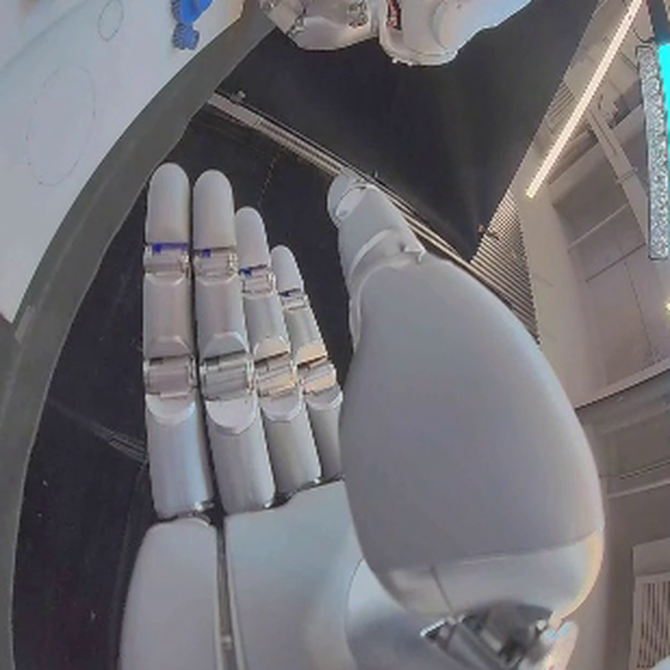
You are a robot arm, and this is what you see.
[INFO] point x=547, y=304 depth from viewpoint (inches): 64
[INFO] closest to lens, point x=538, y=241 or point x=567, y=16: point x=567, y=16
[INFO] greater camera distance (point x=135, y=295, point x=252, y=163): point x=252, y=163
